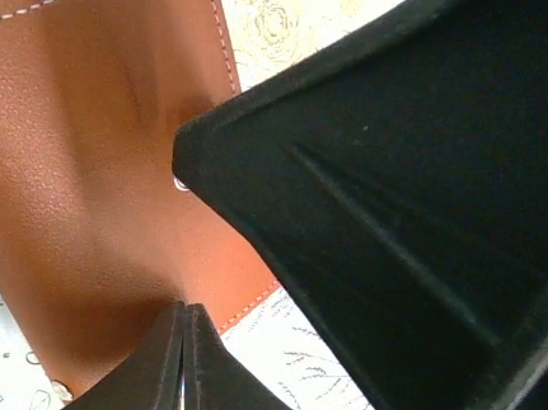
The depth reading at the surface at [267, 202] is 10.3cm.
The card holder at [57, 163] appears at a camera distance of 11.4cm.
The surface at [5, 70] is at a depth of 10.3cm.
